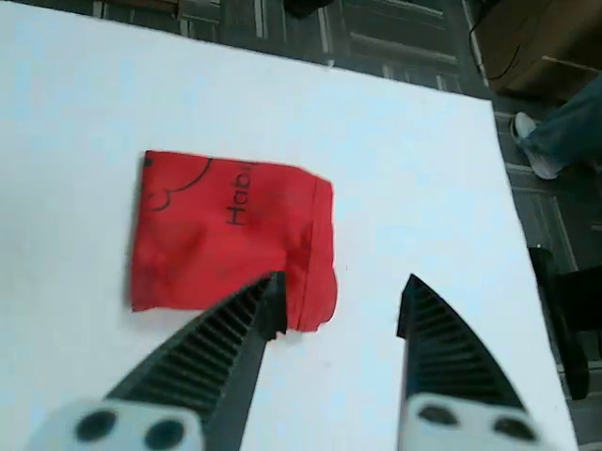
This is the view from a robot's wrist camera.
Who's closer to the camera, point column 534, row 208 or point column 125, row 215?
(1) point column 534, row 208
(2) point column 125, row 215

(2) point column 125, row 215

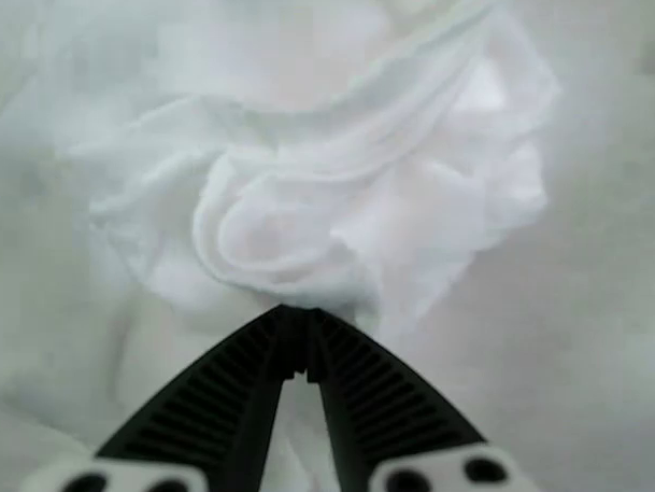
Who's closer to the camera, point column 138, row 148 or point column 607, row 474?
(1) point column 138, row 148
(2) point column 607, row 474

(1) point column 138, row 148

